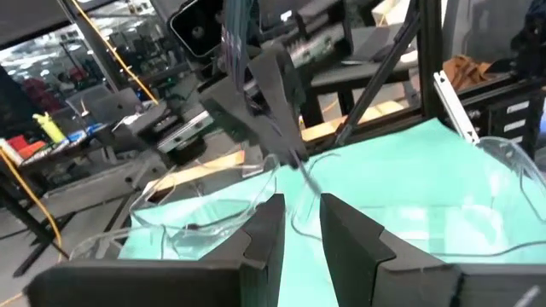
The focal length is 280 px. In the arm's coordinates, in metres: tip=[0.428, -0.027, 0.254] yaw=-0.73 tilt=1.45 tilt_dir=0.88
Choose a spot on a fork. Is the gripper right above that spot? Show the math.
Fork: pixel (235, 34)
Spot straight below the gripper: below the picture
Error right in the picture ≈ -0.020 m
Error up in the picture ≈ 0.114 m
Picture right, in the arm's axes = (cos(yaw), sin(yaw)) = (cos(-0.73), sin(-0.73)) = (0.745, -0.667)
Picture up, in the arm's axes = (-sin(yaw), cos(yaw)) = (0.667, 0.745)
Move = error right × picture right + error up × picture up = -0.020 × (0.745, -0.667) + 0.114 × (0.667, 0.745) = (0.061, 0.098) m
Target = tip + move = (0.428, -0.027) + (0.061, 0.098) = (0.489, 0.071) m
Distance to move = √(0.061² + 0.098²) = 0.115 m
Lined up (within 0.02 m)? 0.115 ≥ 0.02, so no
